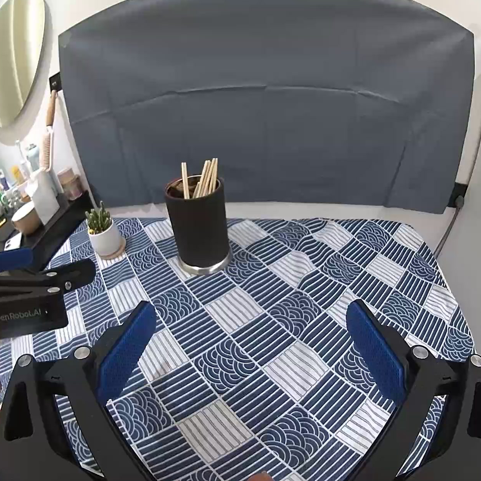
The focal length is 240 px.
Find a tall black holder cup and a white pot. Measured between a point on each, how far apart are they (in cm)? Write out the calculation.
Tall black holder cup: at (198, 221), depth: about 39.0 cm
White pot: at (106, 243), depth: about 46.8 cm
Gap across the image: about 24.0 cm
Depth gap = 46.8 - 39.0 = 7.8 cm
Total distance = sqrt(gap across the image^2 + depth gap^2) = sqrt(24.0^2 + 7.8^2) = 25.2 cm
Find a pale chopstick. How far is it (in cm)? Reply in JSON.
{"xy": [183, 167], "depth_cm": 42.8}
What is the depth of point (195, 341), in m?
0.340
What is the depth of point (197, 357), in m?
0.319
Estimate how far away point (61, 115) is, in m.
0.489
